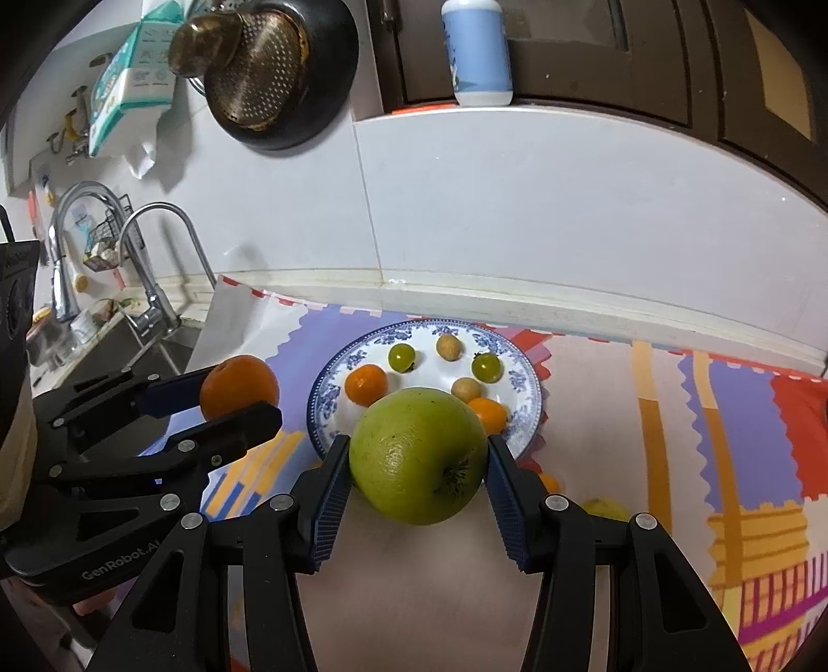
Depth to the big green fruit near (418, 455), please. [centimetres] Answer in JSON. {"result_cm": 8.8}
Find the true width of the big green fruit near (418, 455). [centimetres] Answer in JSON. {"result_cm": 4.5}
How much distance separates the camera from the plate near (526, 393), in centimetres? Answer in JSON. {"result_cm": 27.3}
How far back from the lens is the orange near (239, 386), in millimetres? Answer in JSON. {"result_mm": 130}
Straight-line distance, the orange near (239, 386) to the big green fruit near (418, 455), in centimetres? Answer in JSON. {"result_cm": 9.4}
